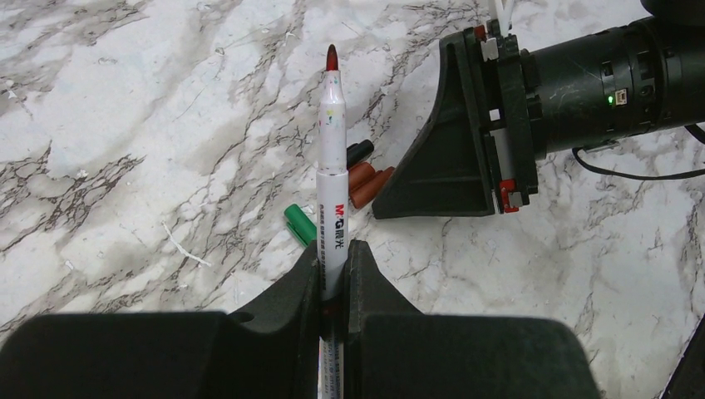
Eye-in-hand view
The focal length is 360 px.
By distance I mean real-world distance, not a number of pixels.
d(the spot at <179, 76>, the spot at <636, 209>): 15.3 inches
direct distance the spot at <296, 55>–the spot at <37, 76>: 7.1 inches
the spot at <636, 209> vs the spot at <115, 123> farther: the spot at <636, 209>
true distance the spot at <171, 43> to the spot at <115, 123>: 3.0 inches
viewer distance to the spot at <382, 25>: 12.5 inches
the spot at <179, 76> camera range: 10.5 inches
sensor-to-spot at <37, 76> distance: 9.7 inches
